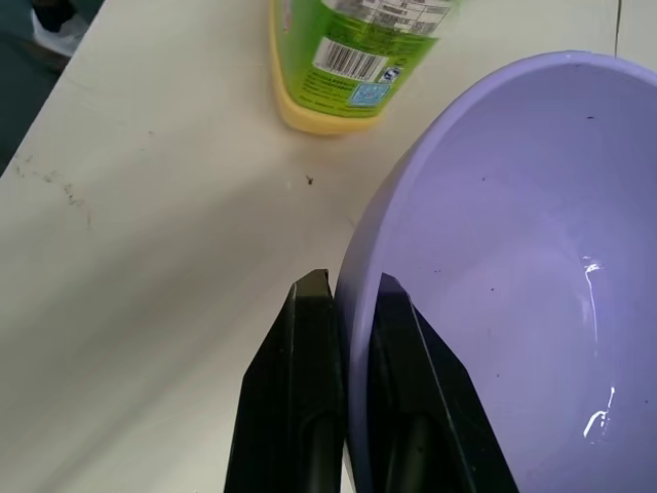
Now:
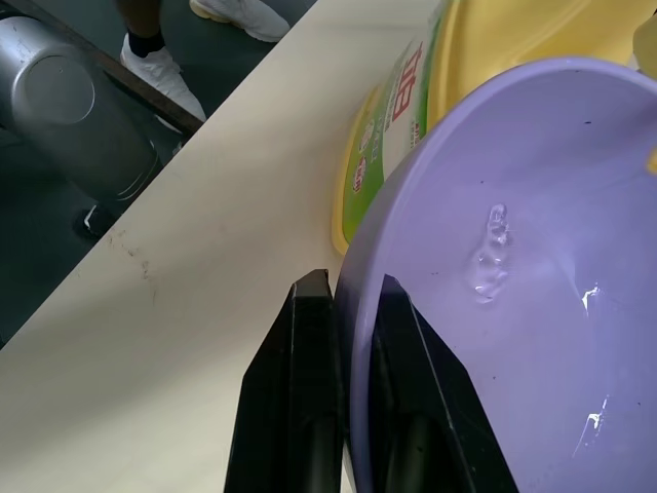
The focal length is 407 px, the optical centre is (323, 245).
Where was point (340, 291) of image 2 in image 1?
on the gripper
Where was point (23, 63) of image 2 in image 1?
out of view
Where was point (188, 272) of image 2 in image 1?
[123, 188]
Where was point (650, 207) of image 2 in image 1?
out of view
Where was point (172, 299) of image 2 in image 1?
[112, 221]
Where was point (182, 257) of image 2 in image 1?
[111, 173]
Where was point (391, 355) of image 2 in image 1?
on the gripper
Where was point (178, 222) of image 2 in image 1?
[95, 135]
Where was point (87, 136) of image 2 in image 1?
out of view
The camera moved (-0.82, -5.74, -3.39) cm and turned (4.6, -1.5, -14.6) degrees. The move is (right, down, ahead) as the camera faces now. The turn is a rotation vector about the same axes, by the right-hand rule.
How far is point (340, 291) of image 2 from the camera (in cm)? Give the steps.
Same point in image 1: it moves with the camera, so can't triangulate
Depth ~ 8.2 cm
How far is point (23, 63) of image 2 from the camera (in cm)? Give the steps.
Same point in image 1: out of view, so can't triangulate
Depth ~ 29.4 cm
